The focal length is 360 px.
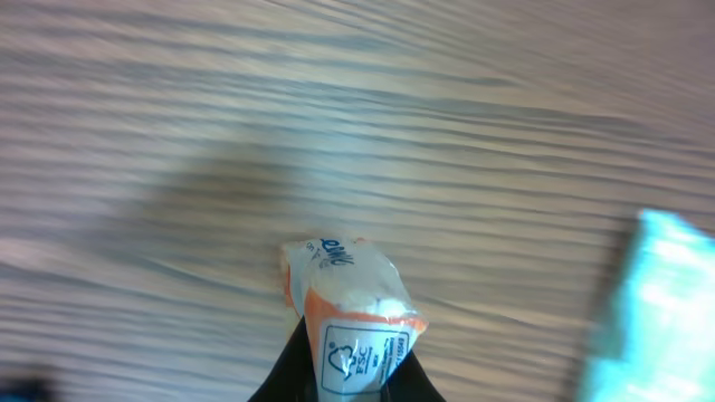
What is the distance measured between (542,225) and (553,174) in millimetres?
28

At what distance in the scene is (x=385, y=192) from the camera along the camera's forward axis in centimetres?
17.4

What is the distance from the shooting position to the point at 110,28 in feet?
0.479

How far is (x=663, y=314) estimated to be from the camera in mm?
198

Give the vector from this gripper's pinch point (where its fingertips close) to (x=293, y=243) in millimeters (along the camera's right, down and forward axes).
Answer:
(-27, -15, 68)

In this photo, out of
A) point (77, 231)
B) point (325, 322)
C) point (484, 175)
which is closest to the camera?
point (325, 322)

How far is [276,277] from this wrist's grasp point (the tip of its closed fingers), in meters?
0.076

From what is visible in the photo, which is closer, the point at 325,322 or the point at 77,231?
the point at 325,322

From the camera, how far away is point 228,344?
159mm

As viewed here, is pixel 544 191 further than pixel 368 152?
Yes

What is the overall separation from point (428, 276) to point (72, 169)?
162mm

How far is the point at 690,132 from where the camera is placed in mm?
218

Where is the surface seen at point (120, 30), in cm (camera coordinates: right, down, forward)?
(-9.6, -6.9, 14.7)

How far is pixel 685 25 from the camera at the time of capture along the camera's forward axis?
8.48 inches

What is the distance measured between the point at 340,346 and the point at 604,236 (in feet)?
0.658

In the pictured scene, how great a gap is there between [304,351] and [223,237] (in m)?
0.100

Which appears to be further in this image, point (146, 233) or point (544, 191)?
point (544, 191)

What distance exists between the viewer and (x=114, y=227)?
0.484ft

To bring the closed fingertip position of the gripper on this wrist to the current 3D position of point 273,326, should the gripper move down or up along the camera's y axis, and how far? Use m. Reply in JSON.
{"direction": "down", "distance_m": 0.023}

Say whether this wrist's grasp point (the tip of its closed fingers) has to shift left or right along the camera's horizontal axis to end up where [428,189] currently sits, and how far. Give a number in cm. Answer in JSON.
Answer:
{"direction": "right", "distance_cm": 3.7}

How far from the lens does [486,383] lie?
18.8cm

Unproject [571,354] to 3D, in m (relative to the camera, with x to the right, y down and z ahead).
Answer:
(0.121, 0.087, 0.200)

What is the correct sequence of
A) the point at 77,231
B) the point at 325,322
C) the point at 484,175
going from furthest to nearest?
1. the point at 484,175
2. the point at 77,231
3. the point at 325,322

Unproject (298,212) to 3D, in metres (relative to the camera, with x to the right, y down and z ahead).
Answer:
(-0.025, 0.006, 0.165)

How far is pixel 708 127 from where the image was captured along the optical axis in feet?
0.725

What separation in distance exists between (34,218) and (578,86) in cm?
26.6

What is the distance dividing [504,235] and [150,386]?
180mm
